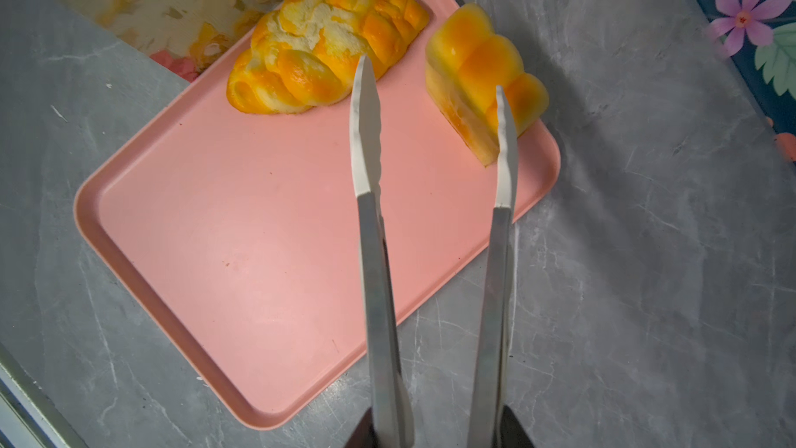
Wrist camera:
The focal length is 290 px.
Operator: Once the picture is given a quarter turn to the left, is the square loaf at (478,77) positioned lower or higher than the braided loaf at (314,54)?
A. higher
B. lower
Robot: A.
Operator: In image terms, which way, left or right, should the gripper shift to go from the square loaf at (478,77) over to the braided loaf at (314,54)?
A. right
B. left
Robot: B.
